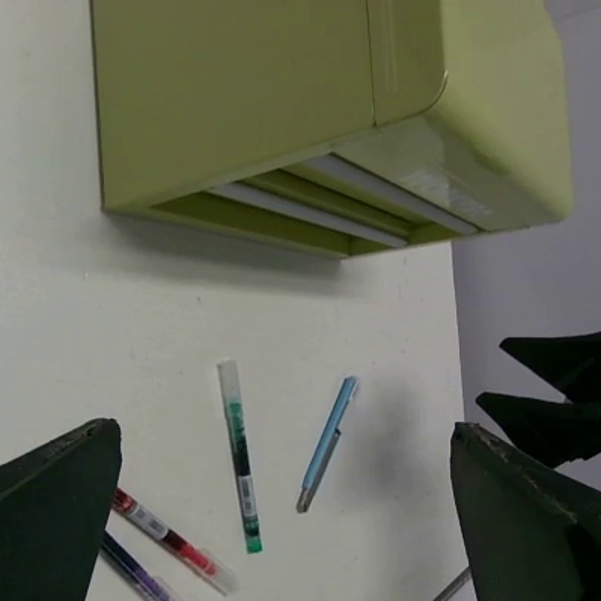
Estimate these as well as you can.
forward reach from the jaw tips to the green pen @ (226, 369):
7.2 inches
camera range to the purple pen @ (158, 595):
14.0 inches
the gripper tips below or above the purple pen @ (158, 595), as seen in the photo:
above
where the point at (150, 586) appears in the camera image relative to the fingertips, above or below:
below
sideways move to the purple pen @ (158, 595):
left by 3.2 inches
